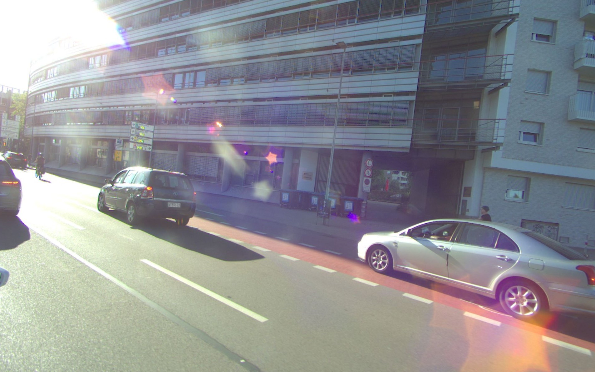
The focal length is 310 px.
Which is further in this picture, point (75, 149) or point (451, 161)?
point (75, 149)

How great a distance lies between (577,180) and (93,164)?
46013 millimetres

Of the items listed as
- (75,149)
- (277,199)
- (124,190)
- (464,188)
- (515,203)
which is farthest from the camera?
(75,149)

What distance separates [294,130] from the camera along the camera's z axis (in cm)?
2226

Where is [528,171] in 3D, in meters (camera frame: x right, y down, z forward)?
(12.81, -0.78, 17.09)

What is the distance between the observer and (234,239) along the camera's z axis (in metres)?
8.87

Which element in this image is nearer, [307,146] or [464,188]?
[464,188]

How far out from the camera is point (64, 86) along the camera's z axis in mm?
41228

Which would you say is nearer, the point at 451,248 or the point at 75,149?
the point at 451,248

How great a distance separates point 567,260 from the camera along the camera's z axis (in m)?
4.73

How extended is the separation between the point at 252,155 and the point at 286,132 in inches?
176

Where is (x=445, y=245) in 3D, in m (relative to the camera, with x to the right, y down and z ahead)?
(2.87, 1.11, 5.94)

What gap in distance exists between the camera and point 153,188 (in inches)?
332

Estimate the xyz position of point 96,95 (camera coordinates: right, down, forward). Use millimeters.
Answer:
(-23521, -10206, 36325)

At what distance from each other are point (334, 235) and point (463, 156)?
10824 mm

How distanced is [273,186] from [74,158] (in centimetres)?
3205

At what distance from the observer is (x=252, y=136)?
24.1 meters

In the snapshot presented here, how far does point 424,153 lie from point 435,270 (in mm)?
15130

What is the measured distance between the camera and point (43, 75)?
46524 mm

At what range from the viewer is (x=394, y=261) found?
264 inches

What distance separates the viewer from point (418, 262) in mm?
6320

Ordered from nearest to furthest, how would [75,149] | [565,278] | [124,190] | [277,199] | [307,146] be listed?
[565,278]
[124,190]
[307,146]
[277,199]
[75,149]

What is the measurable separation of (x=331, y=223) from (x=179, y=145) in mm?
18837
